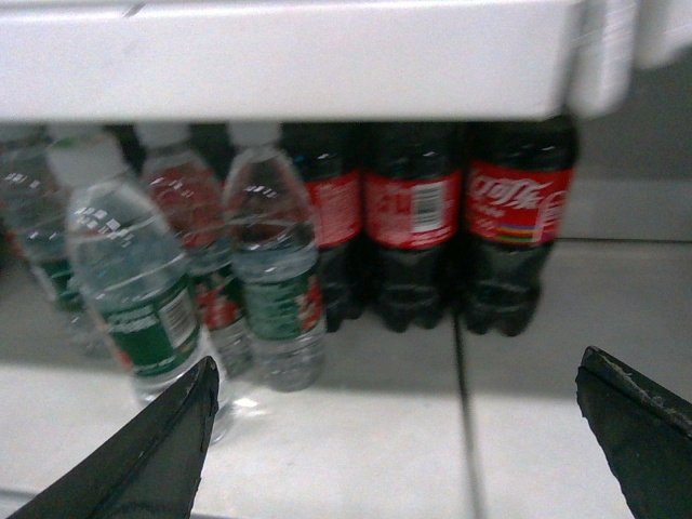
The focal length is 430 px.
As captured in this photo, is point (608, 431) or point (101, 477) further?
point (608, 431)

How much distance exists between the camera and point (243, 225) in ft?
0.924

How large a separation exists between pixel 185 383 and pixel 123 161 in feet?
0.615

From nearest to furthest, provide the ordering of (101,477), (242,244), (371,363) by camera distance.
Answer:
1. (101,477)
2. (242,244)
3. (371,363)

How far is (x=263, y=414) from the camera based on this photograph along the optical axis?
0.341 meters

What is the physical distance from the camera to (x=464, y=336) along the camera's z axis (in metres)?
0.396

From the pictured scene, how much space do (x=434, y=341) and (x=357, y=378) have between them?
0.083m

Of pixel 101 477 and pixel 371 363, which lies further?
pixel 371 363

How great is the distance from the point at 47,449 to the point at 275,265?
23.1 centimetres

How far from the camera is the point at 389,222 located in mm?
338

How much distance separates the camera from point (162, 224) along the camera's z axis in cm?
24.7

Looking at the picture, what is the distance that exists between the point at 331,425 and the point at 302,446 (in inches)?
1.07

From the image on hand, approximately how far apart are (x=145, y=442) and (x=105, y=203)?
0.630 feet

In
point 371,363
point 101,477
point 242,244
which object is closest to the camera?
point 101,477

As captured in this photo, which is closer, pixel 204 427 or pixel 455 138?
pixel 204 427

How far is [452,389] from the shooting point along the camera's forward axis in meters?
0.357

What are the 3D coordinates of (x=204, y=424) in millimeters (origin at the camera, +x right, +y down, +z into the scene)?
(-31, 33, 90)

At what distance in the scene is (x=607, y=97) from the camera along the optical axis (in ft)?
0.320

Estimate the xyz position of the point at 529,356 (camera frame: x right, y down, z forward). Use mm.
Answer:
(151, 76, 373)

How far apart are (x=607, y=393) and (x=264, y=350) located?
27.2 cm

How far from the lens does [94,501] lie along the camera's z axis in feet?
0.197

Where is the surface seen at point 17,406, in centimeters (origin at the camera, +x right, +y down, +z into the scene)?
(-28.4, 11.6, 36.5)

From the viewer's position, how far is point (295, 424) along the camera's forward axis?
33.4cm
